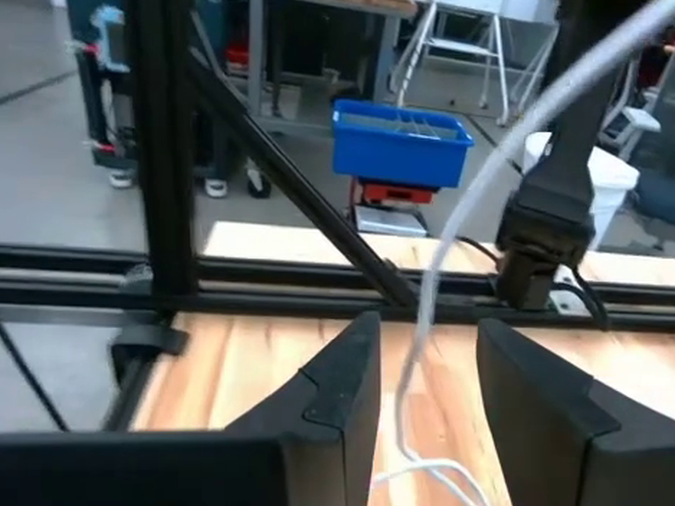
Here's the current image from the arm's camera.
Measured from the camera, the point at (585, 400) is 6.4 centimeters away.
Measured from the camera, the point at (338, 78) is 296.4 centimeters away.
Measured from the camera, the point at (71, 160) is 243.2 centimeters away.
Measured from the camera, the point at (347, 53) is 286.5 centimeters away.
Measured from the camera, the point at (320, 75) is 303.7 centimeters away.
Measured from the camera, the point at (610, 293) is 52.8 centimeters away.
